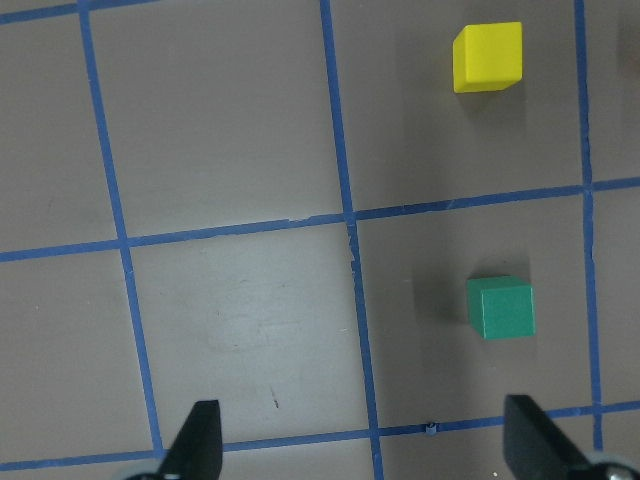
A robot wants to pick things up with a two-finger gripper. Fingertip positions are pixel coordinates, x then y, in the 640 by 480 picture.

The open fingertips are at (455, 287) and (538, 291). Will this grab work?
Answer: Yes

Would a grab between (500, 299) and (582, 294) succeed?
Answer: No

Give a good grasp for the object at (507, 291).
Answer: [[458, 311], [536, 304]]

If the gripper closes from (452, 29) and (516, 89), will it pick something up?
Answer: Yes

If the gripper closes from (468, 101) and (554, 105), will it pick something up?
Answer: No

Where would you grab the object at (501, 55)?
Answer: [[439, 62], [526, 62]]

